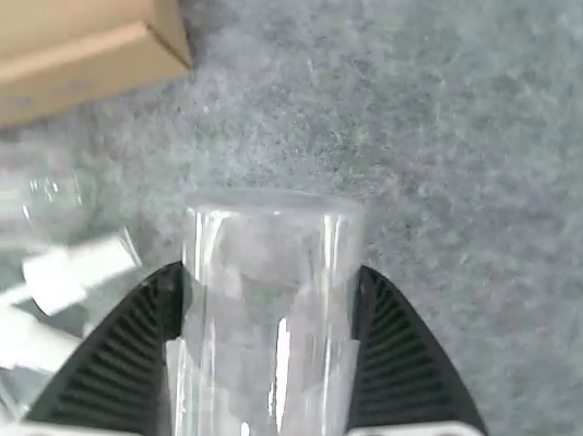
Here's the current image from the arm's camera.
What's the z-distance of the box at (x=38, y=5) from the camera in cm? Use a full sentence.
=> The box at (x=38, y=5) appears at a camera distance of 22.5 centimeters.
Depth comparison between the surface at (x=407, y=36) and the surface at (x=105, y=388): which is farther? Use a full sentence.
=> Looking at the surface at (x=407, y=36) and the surface at (x=105, y=388), the one further back is the surface at (x=407, y=36).
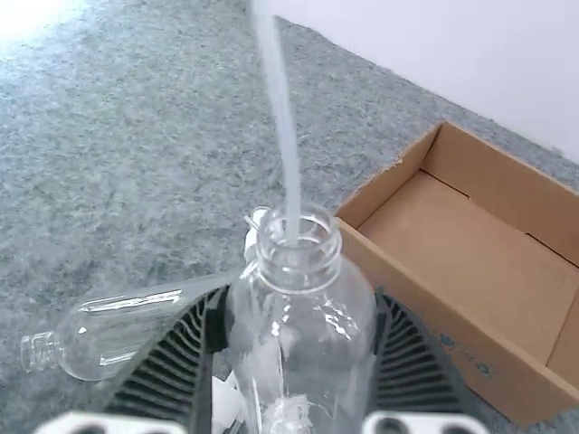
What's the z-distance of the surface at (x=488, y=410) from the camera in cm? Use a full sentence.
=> The surface at (x=488, y=410) appears at a camera distance of 24.1 centimeters.
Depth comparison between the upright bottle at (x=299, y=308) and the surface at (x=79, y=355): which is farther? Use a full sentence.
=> Looking at the upright bottle at (x=299, y=308) and the surface at (x=79, y=355), the one further back is the surface at (x=79, y=355).
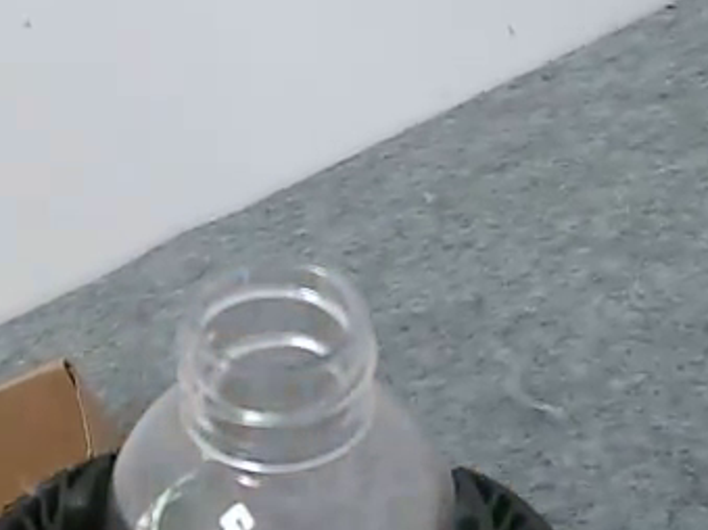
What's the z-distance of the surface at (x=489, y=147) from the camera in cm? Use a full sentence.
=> The surface at (x=489, y=147) appears at a camera distance of 50.3 centimeters.
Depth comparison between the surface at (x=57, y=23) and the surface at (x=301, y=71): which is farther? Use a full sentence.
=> Looking at the surface at (x=57, y=23) and the surface at (x=301, y=71), the one further back is the surface at (x=301, y=71).
